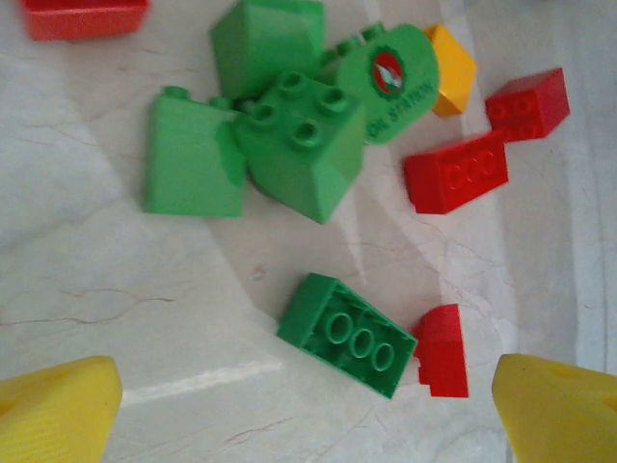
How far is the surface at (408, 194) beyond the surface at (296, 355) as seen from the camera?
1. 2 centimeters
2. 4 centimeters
2.
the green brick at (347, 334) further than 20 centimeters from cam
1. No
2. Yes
1.
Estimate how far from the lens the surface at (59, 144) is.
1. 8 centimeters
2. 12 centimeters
2.
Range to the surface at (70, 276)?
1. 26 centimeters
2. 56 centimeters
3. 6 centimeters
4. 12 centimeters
4.
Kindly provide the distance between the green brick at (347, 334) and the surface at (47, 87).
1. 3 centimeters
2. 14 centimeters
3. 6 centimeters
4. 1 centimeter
2.
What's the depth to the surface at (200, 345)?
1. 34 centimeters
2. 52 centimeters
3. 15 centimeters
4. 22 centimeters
3.
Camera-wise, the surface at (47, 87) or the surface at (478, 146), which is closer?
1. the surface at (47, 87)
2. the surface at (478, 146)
1.
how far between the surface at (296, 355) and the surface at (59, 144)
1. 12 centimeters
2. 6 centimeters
1.
